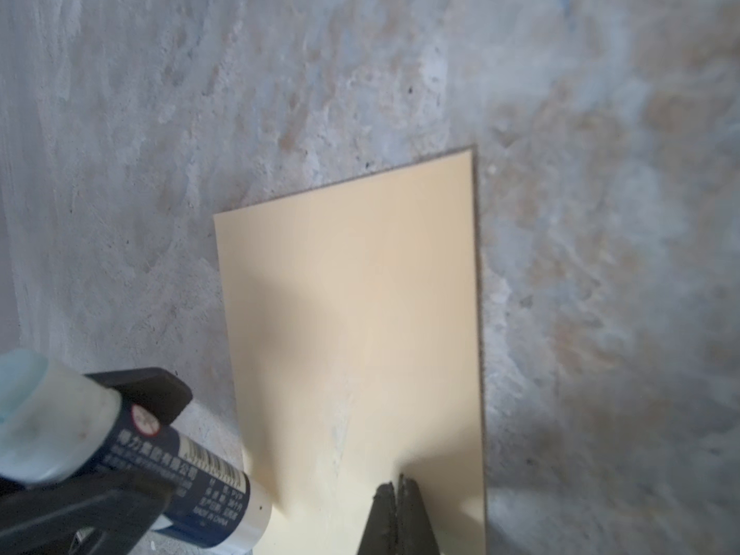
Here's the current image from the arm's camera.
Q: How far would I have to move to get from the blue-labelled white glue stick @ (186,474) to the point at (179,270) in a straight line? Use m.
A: 0.098
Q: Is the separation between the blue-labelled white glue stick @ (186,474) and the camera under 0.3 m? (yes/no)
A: Yes
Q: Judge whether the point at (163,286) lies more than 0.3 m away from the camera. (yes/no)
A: No
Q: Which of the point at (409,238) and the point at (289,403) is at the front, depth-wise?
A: point at (409,238)
